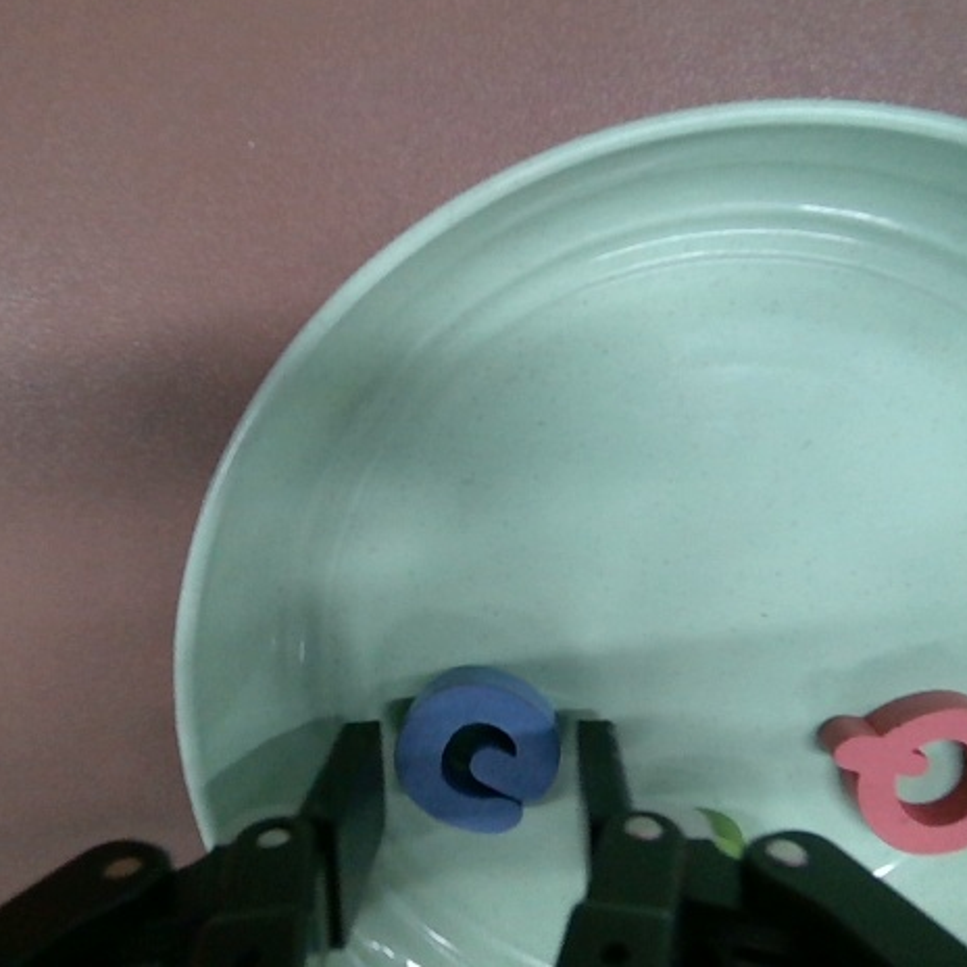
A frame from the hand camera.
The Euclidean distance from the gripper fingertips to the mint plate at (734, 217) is 11.5 cm.
